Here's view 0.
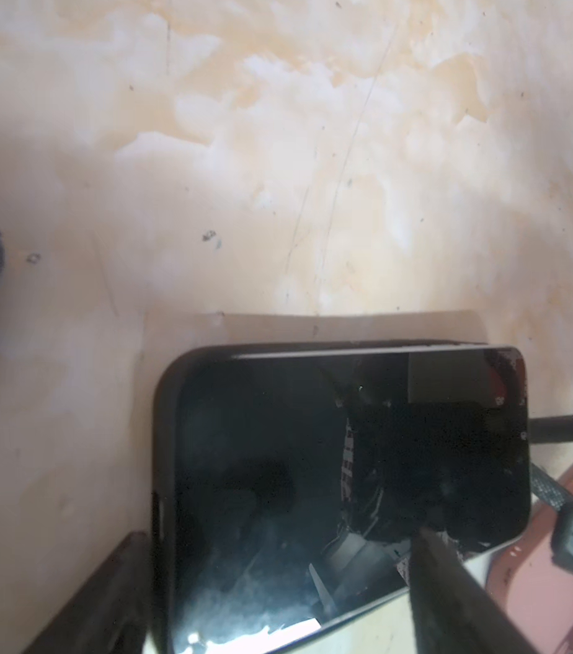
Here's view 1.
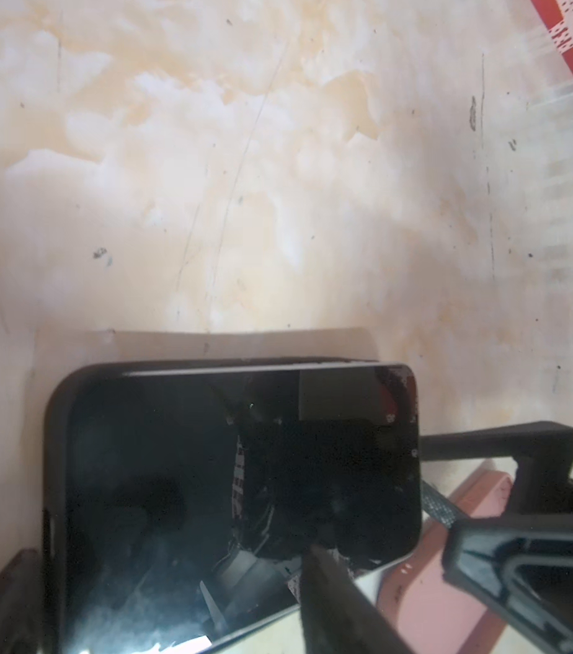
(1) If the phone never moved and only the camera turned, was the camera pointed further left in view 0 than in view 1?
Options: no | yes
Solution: yes
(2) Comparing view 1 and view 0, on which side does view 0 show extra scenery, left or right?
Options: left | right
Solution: left
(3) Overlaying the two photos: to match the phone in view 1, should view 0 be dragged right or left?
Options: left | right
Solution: left
